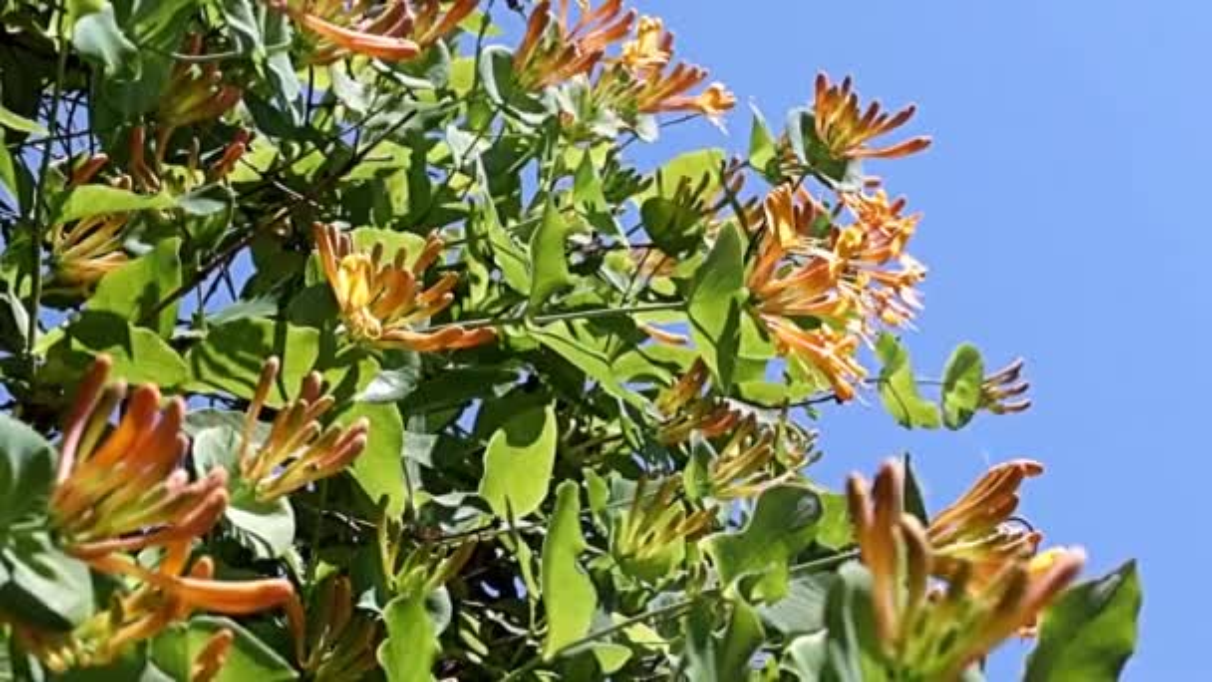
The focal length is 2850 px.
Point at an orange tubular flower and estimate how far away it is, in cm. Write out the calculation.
Position in the image: (128, 473)
Edges: (90, 369), (154, 545)
Apparent size = √((154 - 90)² + (545 - 369)²) = 187 px
Real size ≈ 5.0 cm
Distance from the camera = focal length × real size / apparent size = 2850 × 5.0 / 187 = 76.2 cm
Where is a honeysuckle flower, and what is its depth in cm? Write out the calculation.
Position in the image: (154, 609)
Edges: (22, 645), (288, 581)
Apparent size = √((288 - 22)² + (645 - 581)²) = 274 px
Real size ≈ 7.4 cm
Distance from the camera = focal length × real size / apparent size = 2850 × 7.4 / 274 = 77.0 cm
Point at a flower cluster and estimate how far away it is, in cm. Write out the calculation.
Position in the image: (140, 519)
Edges: (108, 359), (200, 675)
Apparent size = √((200 - 108)² + (675 - 359)²) = 329 px
Real size ≈ 8.8 cm
Distance from the camera = focal length × real size / apparent size = 2850 × 8.8 / 329 = 76.2 cm
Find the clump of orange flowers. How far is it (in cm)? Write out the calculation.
Position in the image: (391, 296)
Edges: (313, 234), (473, 345)
Apparent size = √((473 - 313)² + (345 - 234)²) = 195 px
Real size ≈ 7.2 cm
Distance from the camera = focal length × real size / apparent size = 2850 × 7.2 / 195 = 105.2 cm
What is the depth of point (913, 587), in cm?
69.3
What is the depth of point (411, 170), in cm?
127.7
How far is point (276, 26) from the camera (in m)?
1.11
